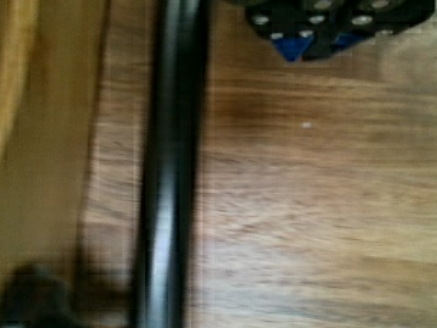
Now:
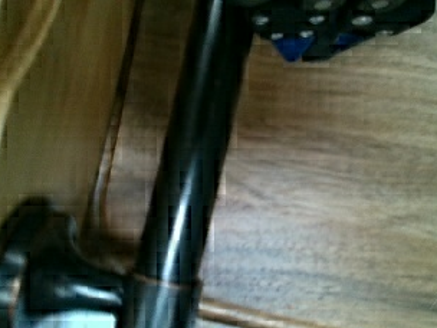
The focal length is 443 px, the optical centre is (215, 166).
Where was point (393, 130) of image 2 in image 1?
[240, 144]
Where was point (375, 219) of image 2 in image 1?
[229, 229]
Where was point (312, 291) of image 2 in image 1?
hidden
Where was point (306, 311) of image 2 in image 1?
hidden
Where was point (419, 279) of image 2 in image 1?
[272, 283]
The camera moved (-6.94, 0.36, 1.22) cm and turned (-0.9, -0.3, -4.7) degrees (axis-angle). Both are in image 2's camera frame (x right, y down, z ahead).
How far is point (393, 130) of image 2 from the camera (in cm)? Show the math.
Same point in image 1: (240, 144)
Lens distortion: small
Corrected for the turn = (240, 144) rotated by (0.9, 0.3, 4.7) degrees = (244, 139)
Shift in x = 244 - 393 = -149 px
Pixels from centre = 244 - 215 = 29 px
Depth = (focal length × move right - pixels from centre × move ahead) / shift = (443 × (-6.94) - 29 × 1.22) / (-149) = (-3074.42 - 35.38) / (-149) = -3109.8 / (-149) = 20.9 cm
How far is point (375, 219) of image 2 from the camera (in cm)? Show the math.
Same point in image 1: (229, 229)
Lens distortion: small
Corrected for the turn = (229, 229) rotated by (0.9, 0.3, 4.7) degrees = (226, 223)
Shift in x = 226 - 375 = -149 px
Pixels from centre = 226 - 215 = 11 px
Depth = (focal length × move right - pixels from centre × move ahead) / shift = (443 × (-6.94) - 11 × 1.22) / (-149) = (-3074.42 - 13.42) / (-149) = -3087.84 / (-149) = 20.7 cm
